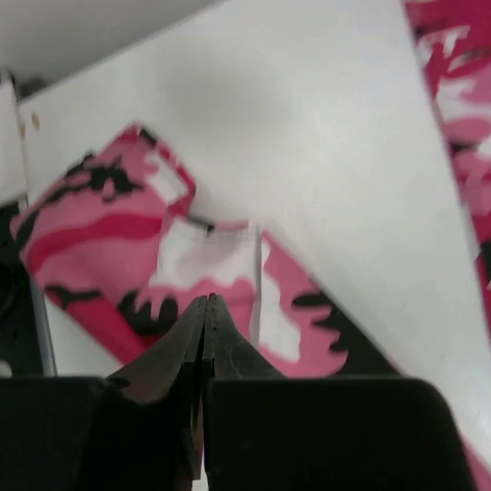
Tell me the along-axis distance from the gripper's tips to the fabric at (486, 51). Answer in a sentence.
In the gripper's forward direction, the gap from the tips to the fabric at (486, 51) measures 290 millimetres.

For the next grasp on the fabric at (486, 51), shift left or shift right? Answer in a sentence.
To reach the fabric at (486, 51), the hand has to go right.

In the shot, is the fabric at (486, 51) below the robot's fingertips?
No.

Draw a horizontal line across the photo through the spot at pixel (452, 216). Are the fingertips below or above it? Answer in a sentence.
The fingertips appear below the spot at pixel (452, 216) in the photo.

